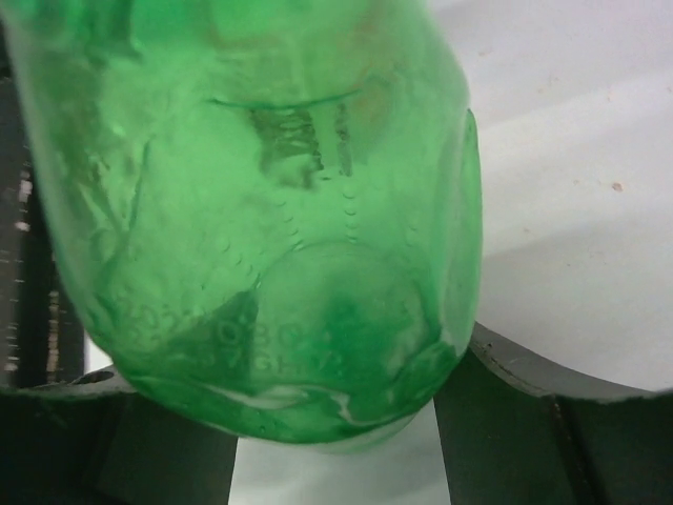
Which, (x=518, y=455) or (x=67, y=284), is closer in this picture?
(x=518, y=455)

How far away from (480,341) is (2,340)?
209 mm

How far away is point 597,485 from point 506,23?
0.26 m

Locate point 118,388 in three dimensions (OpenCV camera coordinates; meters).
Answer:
(-0.037, 0.022, 0.068)

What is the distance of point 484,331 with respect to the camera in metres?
0.11

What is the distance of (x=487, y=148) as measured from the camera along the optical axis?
0.20m

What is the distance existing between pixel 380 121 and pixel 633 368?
15.0 cm

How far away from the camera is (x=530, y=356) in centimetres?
8.8

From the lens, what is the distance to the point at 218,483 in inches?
3.90

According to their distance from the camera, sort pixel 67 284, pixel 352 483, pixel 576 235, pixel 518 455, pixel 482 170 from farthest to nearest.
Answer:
pixel 67 284
pixel 482 170
pixel 576 235
pixel 352 483
pixel 518 455

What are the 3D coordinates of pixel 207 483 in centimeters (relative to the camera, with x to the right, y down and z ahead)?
(-3.0, 5.1, 9.2)

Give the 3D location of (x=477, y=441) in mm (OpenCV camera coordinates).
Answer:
(28, 38, 83)

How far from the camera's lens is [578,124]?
0.20 m

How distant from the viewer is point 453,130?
0.21 metres

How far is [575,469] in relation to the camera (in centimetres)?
5.4

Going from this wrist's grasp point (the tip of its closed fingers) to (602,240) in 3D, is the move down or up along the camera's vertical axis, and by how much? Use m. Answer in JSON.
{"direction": "up", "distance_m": 0.023}

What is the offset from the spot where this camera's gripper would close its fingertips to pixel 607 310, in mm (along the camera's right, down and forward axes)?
(105, 5, 10)

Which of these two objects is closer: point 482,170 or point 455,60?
point 482,170

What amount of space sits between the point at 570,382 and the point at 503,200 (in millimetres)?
131

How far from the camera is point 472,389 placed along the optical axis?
8.6cm

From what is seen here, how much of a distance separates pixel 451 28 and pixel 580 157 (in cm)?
11.4

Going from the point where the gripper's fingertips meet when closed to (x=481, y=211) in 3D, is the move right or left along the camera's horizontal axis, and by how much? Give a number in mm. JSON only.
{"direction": "right", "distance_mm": 65}

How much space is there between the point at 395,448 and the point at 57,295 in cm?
18.9

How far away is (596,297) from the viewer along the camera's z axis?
0.533ft

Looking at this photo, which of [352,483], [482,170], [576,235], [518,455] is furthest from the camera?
[482,170]

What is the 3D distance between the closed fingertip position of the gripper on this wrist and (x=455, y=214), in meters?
0.07

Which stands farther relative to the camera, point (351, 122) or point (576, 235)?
point (351, 122)
